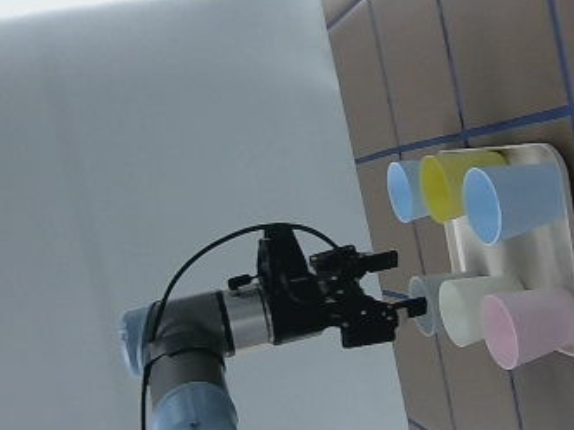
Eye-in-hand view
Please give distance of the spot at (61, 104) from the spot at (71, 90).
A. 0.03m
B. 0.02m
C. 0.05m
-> C
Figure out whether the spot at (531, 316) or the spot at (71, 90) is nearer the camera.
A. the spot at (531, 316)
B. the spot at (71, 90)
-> A
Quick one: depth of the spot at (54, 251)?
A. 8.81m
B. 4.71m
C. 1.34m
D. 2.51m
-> D
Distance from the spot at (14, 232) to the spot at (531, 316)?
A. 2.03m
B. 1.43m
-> A
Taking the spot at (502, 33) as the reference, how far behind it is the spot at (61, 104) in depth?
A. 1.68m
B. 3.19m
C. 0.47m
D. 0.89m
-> A
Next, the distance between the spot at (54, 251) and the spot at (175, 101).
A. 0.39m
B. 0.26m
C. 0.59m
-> C
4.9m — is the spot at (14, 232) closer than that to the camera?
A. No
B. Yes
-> B
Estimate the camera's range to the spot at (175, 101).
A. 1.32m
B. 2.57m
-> B
